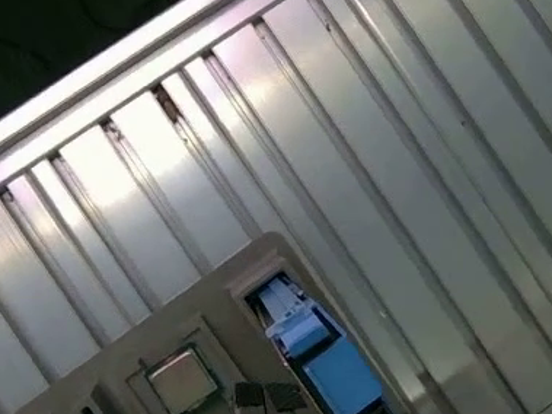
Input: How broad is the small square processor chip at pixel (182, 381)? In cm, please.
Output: 3.3 centimetres
